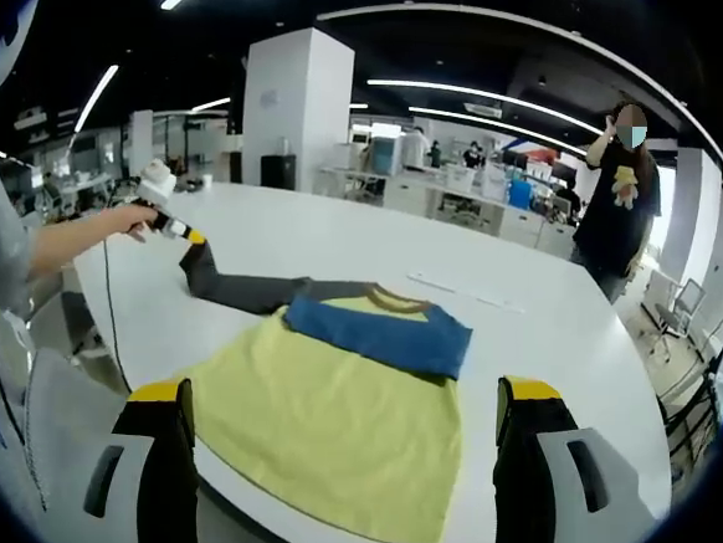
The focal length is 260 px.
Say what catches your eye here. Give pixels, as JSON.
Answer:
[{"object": "bystander", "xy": [616, 198]}]

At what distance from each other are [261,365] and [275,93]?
326.1 centimetres

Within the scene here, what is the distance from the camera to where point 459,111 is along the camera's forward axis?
5.42m

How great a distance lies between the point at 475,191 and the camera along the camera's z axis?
2.32m

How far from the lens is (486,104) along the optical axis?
15.735ft

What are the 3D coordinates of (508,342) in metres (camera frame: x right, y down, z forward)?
(0.286, 0.137, 0.439)

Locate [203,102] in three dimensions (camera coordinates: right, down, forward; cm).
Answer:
(-383.9, -419.5, 461.9)

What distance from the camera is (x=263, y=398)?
290 millimetres

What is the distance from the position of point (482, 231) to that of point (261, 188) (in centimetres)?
360.2

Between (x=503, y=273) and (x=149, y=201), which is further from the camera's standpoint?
(x=503, y=273)

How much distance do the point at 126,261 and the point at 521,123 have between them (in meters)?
7.19

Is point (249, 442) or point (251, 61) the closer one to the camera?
point (249, 442)

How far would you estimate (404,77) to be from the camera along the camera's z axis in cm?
402.6

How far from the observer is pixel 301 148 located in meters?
2.72

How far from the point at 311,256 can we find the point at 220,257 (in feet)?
0.80

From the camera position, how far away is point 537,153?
483.8cm

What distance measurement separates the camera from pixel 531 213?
199.2 centimetres
